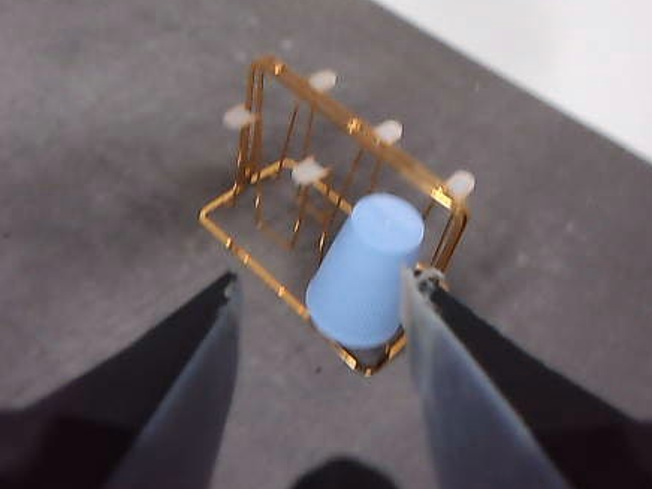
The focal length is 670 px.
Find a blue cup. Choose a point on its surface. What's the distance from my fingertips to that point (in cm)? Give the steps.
Where the fingertips would meet: pixel (334, 287), depth ≈ 13.4 cm
Blue cup: pixel (355, 287), depth ≈ 49.9 cm
Ahead = object depth - fingertip depth = 49.9 - 13.4 = 36.5 cm
Right of the fingertips ≈ 1.5 cm
Down from the fingertips ≈ 7.1 cm
Distance = sqrt(ahead^2 + right^2 + down^2) = sqrt(36.5^2 + 1.5^2 + 7.1^2) = 37.2 cm
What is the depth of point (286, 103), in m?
0.79
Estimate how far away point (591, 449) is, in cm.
6.4
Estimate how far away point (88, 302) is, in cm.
56.4
